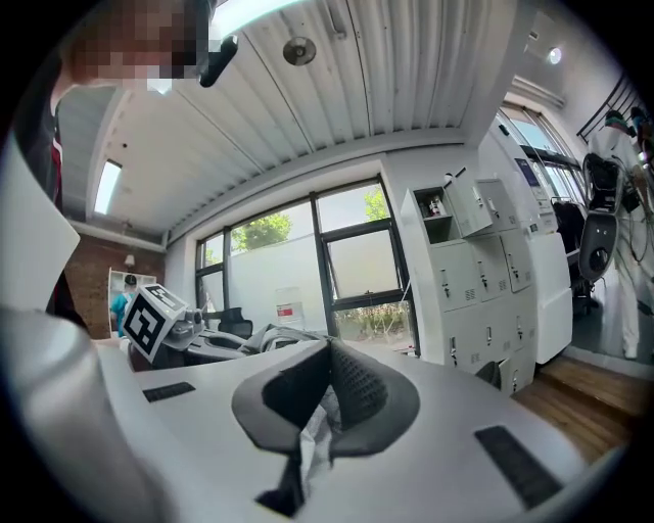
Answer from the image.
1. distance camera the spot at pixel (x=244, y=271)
236.6 centimeters.
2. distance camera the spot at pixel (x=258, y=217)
242.4 centimeters.
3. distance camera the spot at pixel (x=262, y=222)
239.9 centimeters.
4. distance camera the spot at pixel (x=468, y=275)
85.6 centimeters.
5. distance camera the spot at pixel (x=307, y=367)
8.1 centimeters.
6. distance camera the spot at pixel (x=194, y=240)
270.1 centimeters.
